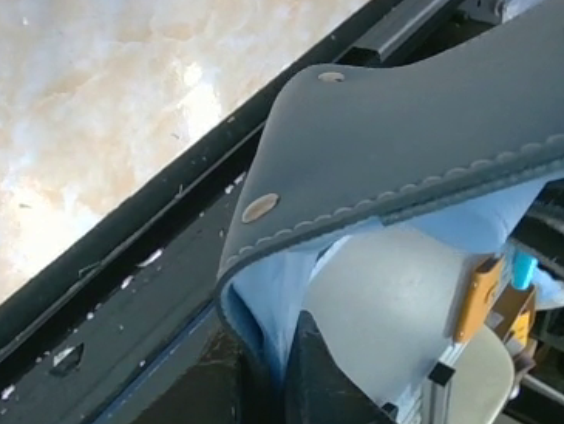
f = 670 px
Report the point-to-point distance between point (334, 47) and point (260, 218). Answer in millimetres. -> 312
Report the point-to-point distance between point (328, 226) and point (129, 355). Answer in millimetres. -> 267
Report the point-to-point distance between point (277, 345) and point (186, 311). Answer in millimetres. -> 267
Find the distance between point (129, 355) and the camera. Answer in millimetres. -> 341
